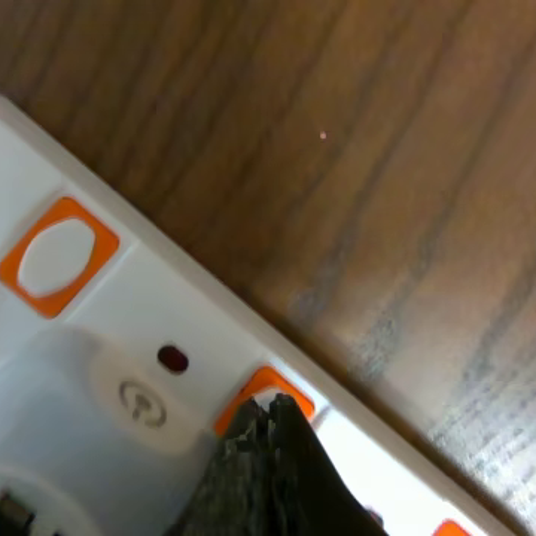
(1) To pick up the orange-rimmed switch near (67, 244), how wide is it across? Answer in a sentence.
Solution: The real width of the orange-rimmed switch near (67, 244) is roughly 16 mm.
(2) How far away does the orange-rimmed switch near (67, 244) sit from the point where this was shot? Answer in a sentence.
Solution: Along the camera's viewing axis, the orange-rimmed switch near (67, 244) is 99 mm out.
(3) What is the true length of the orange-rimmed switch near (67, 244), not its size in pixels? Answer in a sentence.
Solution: A ruler laid along the orange-rimmed switch near (67, 244) would read about 22 mm.
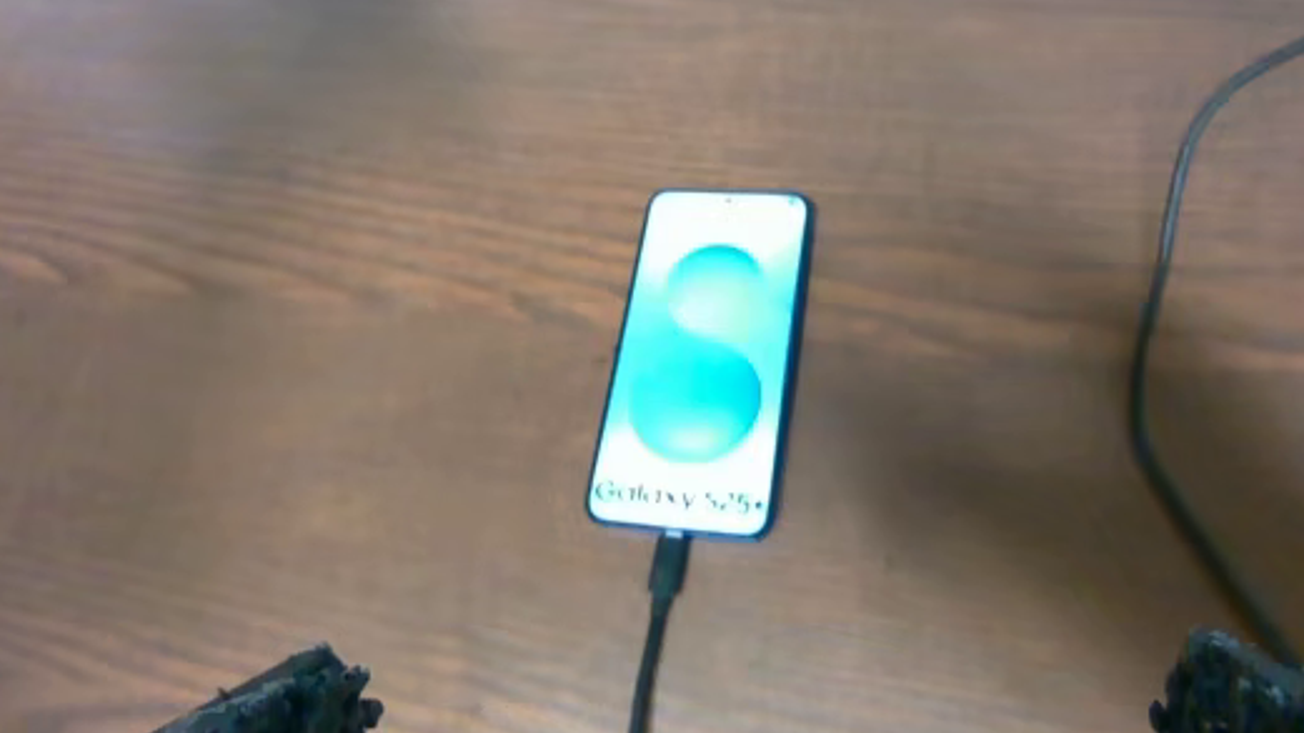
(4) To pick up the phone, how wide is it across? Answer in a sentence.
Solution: The real width of the phone is roughly 75 mm.
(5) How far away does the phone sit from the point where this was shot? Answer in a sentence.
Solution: Along the camera's viewing axis, the phone is 337 mm out.
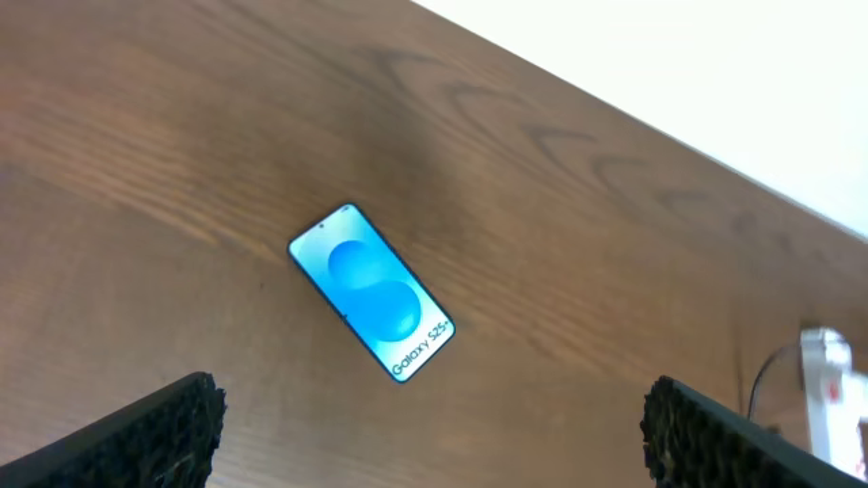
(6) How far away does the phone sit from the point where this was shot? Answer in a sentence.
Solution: Along the camera's viewing axis, the phone is 392 mm out.
